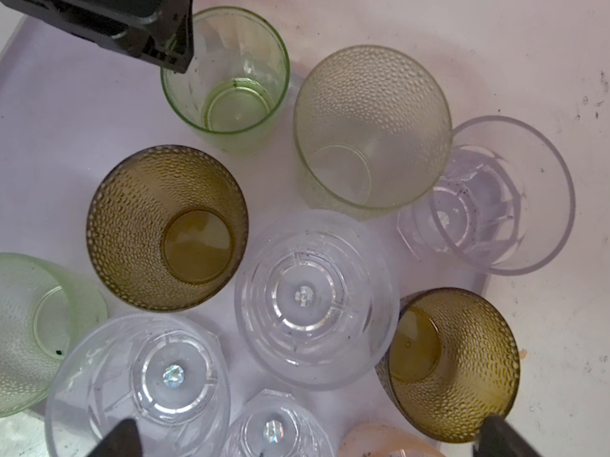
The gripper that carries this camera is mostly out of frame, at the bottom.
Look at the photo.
Question: Exercise: find the lateral displacement from the fingertips to the tray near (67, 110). [centimetres]
Answer: 18.0 cm to the left

Question: If the end effector travels 20 cm straight along where it's pointed, does it stop short of the tray?
Answer: yes

Question: Homework: in the wrist camera image, how far above or below the gripper axis is the tray (centimetres)?
Answer: 0.6 cm up

